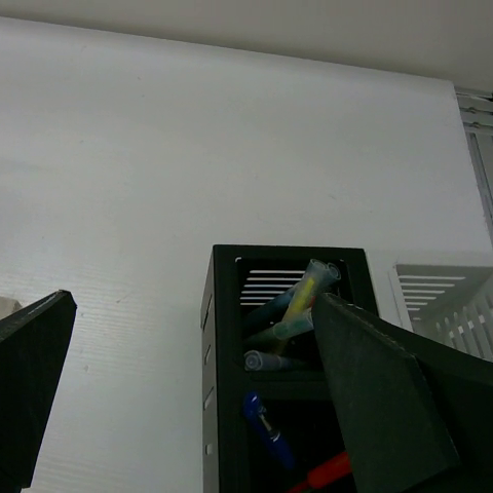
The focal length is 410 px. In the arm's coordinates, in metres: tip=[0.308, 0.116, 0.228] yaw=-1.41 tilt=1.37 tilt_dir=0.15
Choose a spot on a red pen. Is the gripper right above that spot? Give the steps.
Red pen: pixel (336, 467)
Where the gripper would land: (181, 400)
Gap right in the image ≈ 0.087 m
Gap up in the image ≈ -0.054 m
Image right, in the arm's axes = (cos(yaw), sin(yaw)) = (cos(-1.41), sin(-1.41)) = (0.160, -0.987)
Image up, in the arm's axes = (-sin(yaw), cos(yaw)) = (0.987, 0.160)
Move = gap right × image right + gap up × image up = 0.087 × (0.160, -0.987) + (-0.054) × (0.987, 0.160) = (-0.039, -0.095) m
Goal = tip + move = (0.308, 0.116) + (-0.039, -0.095) = (0.269, 0.021) m
Length of the move = √((-0.039)² + (-0.095)²) = 0.103 m
Lined up (within 0.02 m)? 0.103 ≥ 0.02, so no
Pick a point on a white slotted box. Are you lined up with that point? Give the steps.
White slotted box: pixel (459, 300)
Where the gripper would land: (181, 400)
Gap right in the image ≈ 0.216 m
Gap up in the image ≈ 0.061 m
Image right, in the arm's axes = (cos(yaw), sin(yaw)) = (cos(-1.41), sin(-1.41)) = (0.160, -0.987)
Image up, in the arm's axes = (-sin(yaw), cos(yaw)) = (0.987, 0.160)
Move = gap right × image right + gap up × image up = 0.216 × (0.160, -0.987) + 0.061 × (0.987, 0.160) = (0.095, -0.203) m
Goal = tip + move = (0.308, 0.116) + (0.095, -0.203) = (0.403, -0.087) m
Length of the move = √(0.095² + (-0.203)²) = 0.224 m
Lined up (within 0.02 m)? 0.224 ≥ 0.02, so no
